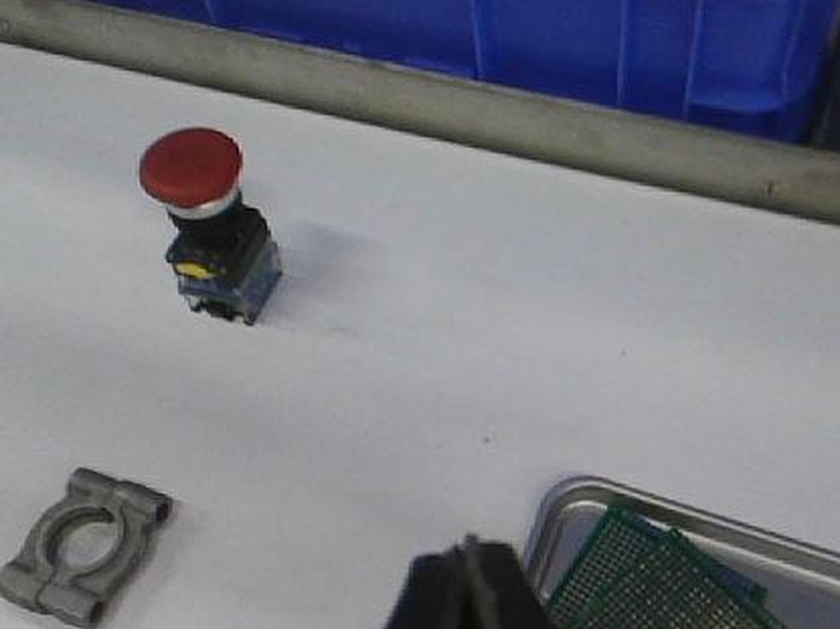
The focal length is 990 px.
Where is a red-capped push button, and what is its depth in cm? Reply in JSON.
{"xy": [191, 168], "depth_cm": 36.8}
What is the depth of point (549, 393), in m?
0.392
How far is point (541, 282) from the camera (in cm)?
42.6
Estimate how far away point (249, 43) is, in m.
0.481
